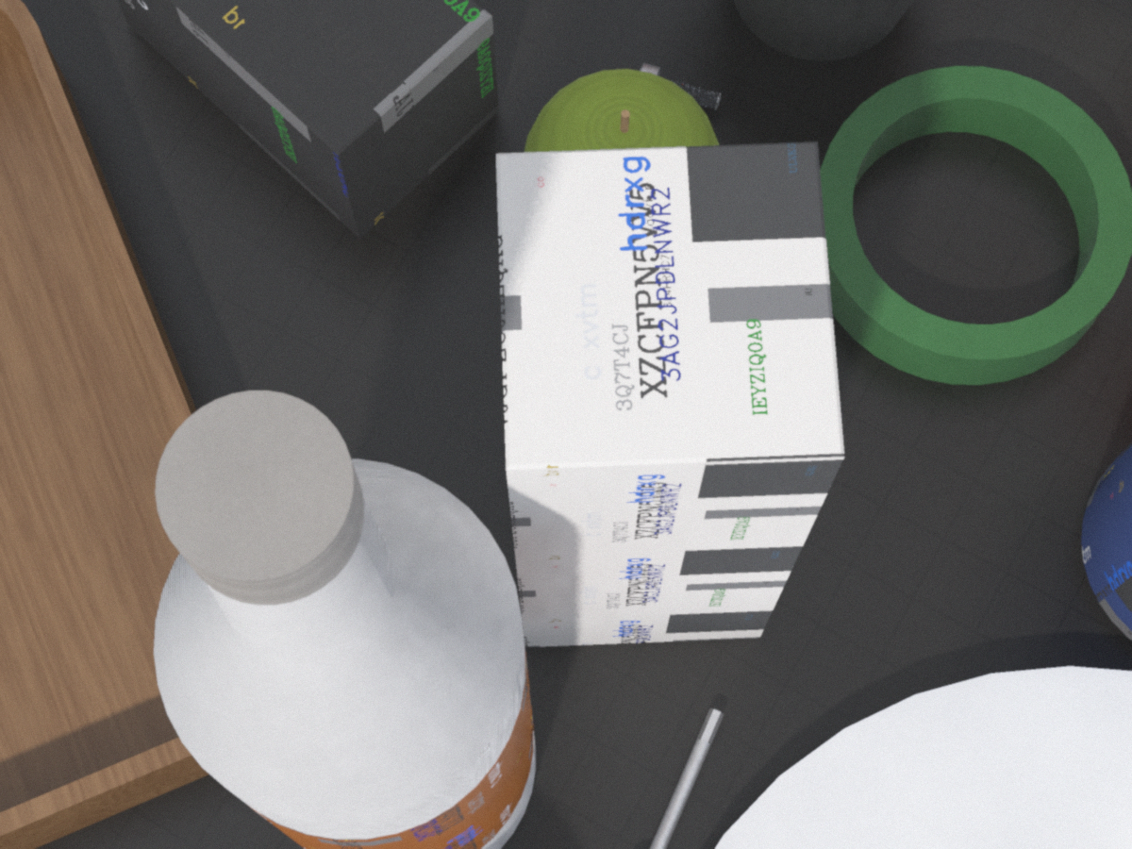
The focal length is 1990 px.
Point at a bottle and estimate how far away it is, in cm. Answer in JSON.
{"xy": [339, 637], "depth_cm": 34.5}
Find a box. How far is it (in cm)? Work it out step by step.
Location: (663, 386)
Endpoints: (504, 400), (838, 388)
Span in the image = sqrt((838 - 504)^2 + (400 - 388)^2) = 334 px
Physical span ≈ 7.0 cm
Distance from the camera = focal length * physical span / span in the image = 1990 * 7.0 / 334 = 41.7 cm
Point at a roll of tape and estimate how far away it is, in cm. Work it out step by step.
Location: (1026, 129)
Endpoints: (965, 66), (992, 382)
Span in the image = sqrt((992 - 965)^2 + (382 - 66)^2) = 317 px
Physical span ≈ 10.1 cm
Distance from the camera = focal length * physical span / span in the image = 1990 * 10.1 / 317 = 63.4 cm
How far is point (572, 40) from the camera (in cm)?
65.9
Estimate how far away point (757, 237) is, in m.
0.429
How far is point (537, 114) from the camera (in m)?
0.651
